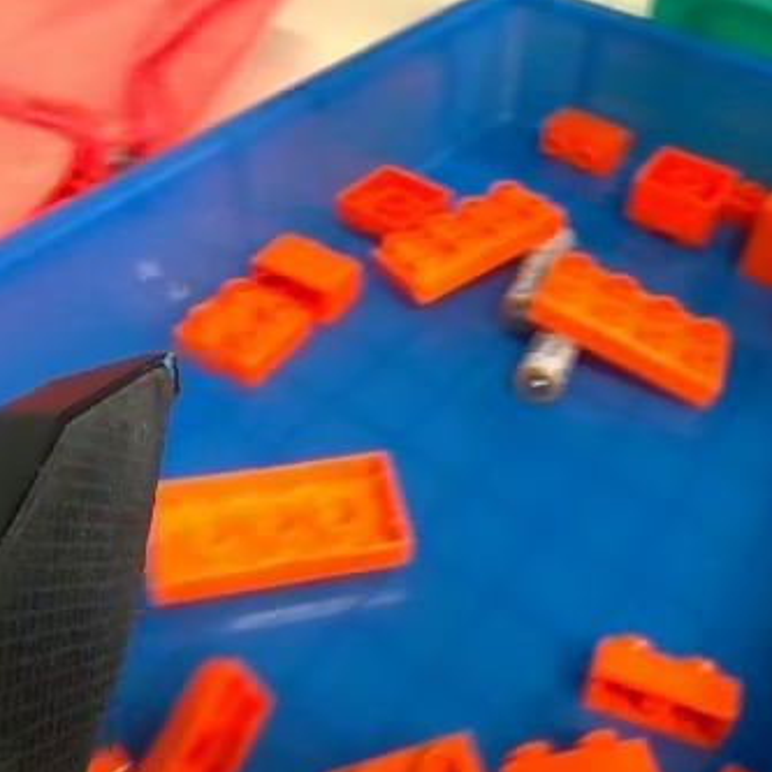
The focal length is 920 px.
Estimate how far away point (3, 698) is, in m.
0.062
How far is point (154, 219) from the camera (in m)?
0.256
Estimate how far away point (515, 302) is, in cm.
29.1
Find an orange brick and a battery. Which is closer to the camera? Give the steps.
Orange brick: pixel (300, 522), depth ≈ 22.7 cm
Battery: pixel (548, 365), depth ≈ 26.9 cm
Comparison: 22.7 < 26.9
Closer to the camera: orange brick
